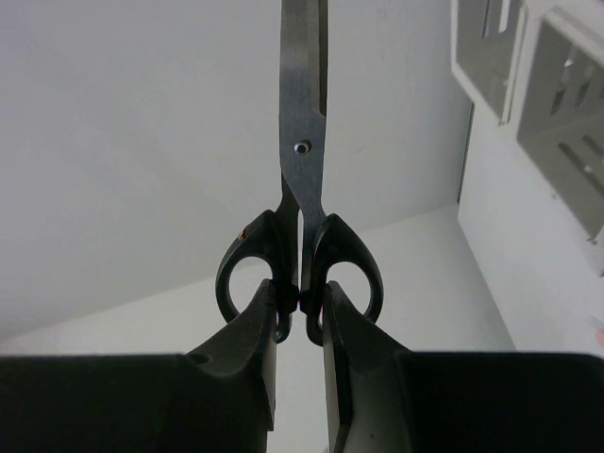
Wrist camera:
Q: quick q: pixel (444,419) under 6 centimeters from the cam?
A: yes
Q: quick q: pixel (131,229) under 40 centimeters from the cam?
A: no
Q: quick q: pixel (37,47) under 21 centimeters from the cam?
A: no
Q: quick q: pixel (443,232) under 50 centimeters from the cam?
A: no
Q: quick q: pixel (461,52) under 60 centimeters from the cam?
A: yes
